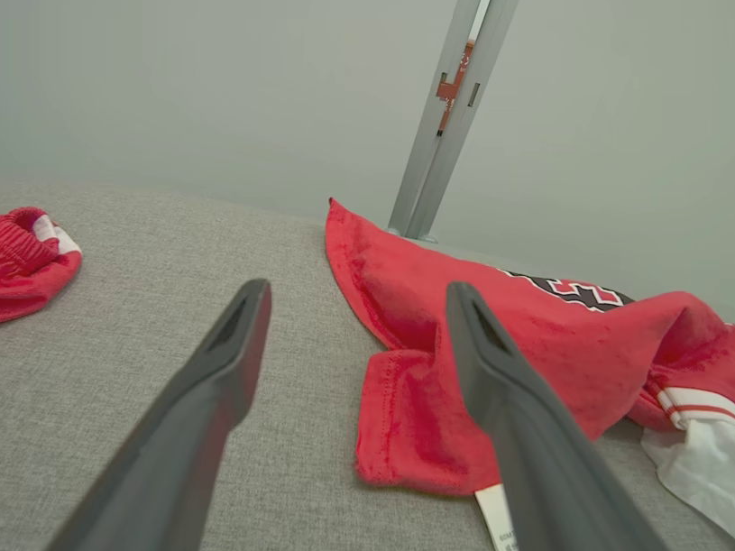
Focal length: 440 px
<question>From where this photo was taken, how far away is point (544, 459)?</question>
<answer>66 millimetres.</answer>
<question>Camera-wise, point (160, 1) or point (477, 164), which is closer?</question>
<answer>Point (160, 1).</answer>
<question>Distance from camera to point (144, 130): does it exceed 900 millimetres?</question>
<answer>No.</answer>
<question>Give the depth of point (325, 427) relative to the camera.</question>
<answer>226 millimetres.</answer>
<question>Which of these two is further from the camera: point (525, 327), point (192, 259)?</question>
<answer>Point (192, 259).</answer>
<question>Please give distance of point (544, 459) from point (144, 130).</question>
<answer>736 millimetres.</answer>
